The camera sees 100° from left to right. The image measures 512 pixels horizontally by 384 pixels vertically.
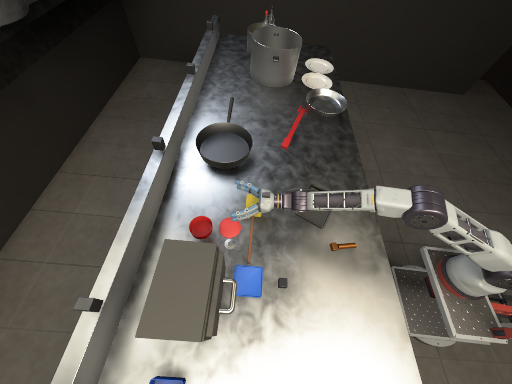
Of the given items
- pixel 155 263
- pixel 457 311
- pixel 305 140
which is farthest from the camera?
pixel 305 140

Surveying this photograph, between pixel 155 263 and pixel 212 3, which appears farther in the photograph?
pixel 212 3

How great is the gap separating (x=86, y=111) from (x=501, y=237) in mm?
3149

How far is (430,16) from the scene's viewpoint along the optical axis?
2578 millimetres

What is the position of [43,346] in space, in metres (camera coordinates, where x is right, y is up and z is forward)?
(-1.289, -0.937, 1.309)

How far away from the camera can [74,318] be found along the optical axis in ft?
4.585

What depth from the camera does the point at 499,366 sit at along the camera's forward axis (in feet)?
4.753

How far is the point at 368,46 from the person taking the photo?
2.879m

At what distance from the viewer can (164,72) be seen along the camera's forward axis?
3.004 metres

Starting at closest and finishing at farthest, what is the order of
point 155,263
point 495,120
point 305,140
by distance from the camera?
point 155,263, point 305,140, point 495,120

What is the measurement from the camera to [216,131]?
1.167 meters

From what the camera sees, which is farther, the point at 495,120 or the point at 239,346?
the point at 495,120

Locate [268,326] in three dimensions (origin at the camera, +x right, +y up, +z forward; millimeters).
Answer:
(41, -443, 710)

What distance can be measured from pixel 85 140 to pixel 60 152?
11.08 inches

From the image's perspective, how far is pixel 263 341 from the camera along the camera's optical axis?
68.7 centimetres

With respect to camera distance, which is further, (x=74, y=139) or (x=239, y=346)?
(x=74, y=139)

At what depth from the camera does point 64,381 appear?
505mm

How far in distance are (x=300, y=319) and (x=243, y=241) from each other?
1.097ft

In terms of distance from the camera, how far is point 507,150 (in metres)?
2.701

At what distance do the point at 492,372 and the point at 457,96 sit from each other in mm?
3599

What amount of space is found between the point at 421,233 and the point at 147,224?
2.236m

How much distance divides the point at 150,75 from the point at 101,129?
3.693 feet

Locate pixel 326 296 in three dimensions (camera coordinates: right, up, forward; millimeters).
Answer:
(253, -375, 775)
